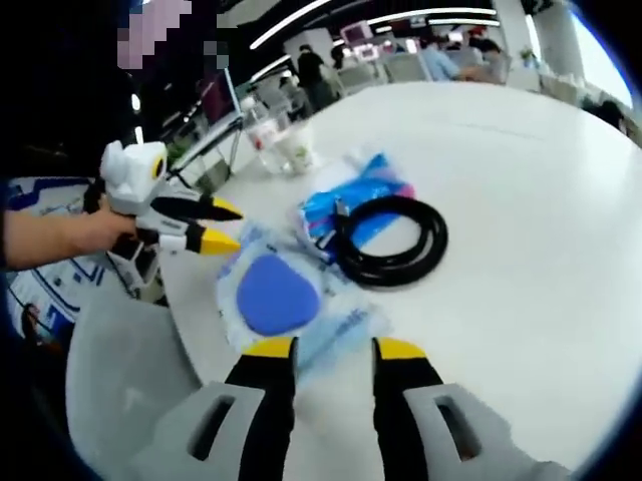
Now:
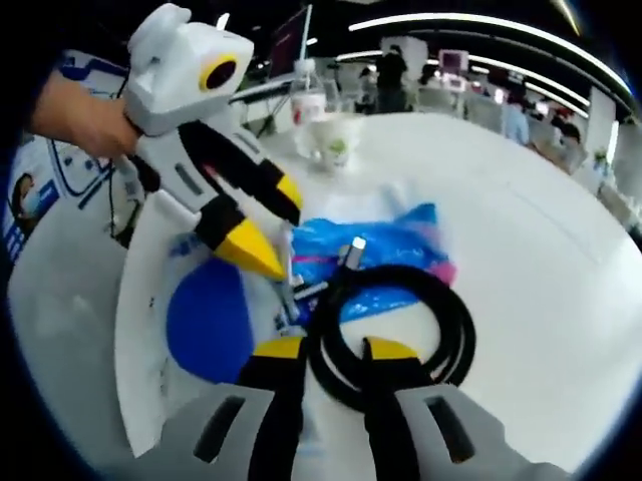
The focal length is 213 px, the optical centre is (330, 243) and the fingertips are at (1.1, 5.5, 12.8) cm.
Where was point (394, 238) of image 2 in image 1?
[365, 186]
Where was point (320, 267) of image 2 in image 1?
[330, 223]
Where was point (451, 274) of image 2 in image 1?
[412, 191]
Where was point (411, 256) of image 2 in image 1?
[380, 191]
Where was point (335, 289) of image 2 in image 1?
[340, 230]
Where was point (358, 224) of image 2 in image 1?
[339, 187]
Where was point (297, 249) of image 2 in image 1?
[309, 218]
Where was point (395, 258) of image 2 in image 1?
[372, 195]
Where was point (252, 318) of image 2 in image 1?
[303, 275]
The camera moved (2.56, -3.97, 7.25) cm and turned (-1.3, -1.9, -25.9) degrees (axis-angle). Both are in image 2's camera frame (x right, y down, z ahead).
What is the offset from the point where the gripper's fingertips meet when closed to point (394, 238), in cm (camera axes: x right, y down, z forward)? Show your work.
In image 1: (365, 186)
Lens distortion: too large to triangulate
Depth ≈ 16.6 cm
Right of the camera = (x - centre x) * depth / focal length = (394 - 330) * 16.6 / 213 = 5.0 cm
Down from the camera = (y - centre y) * depth / focal length = (238 - 243) * 16.6 / 213 = -0.4 cm
From the fingertips = (right, down, depth) - fingertips = (5.0, -0.4, 16.6) - (1.1, 5.5, 12.8) = (3.9, -5.9, 3.8) cm
Between the fingers? no
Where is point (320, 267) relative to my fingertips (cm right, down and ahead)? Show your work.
In image 1: (330, 223)
Lens distortion: small
Without the rotation = (330, 223) rotated by (1.3, 1.9, 25.9) degrees = (347, 222)
Disparity in y = 222 - 267 = -45 px
Pixels from centre = 222 - 243 = -21 px
Depth = (focal length * move down - pixels from centre * move ahead) / disparity = (213 * (-3.97) - (-21) * 7.25) / (-45) = (-845.61 - (-152.25)) / (-45) = -693.36 / (-45) = 15.4 cm
Right of the camera = (x - centre x) * depth / focal length = (320 - 330) * 15.4 / 213 = -0.7 cm
Down from the camera = (y - centre y) * depth / focal length = (267 - 243) * 15.4 / 213 = 1.7 cm
From the fingertips = (right, down, depth) - fingertips = (-0.7, 1.7, 15.4) - (1.1, 5.5, 12.8) = (-1.8, -3.8, 2.6) cm
Between the fingers? no
